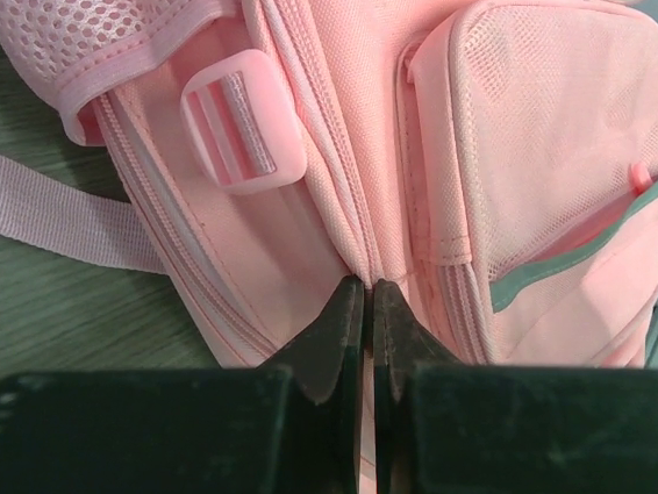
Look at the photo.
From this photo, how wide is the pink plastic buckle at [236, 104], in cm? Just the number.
2.8

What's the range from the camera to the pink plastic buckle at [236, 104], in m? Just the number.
0.121

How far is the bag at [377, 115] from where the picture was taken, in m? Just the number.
0.141

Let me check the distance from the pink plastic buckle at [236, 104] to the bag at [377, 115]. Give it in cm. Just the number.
3.9

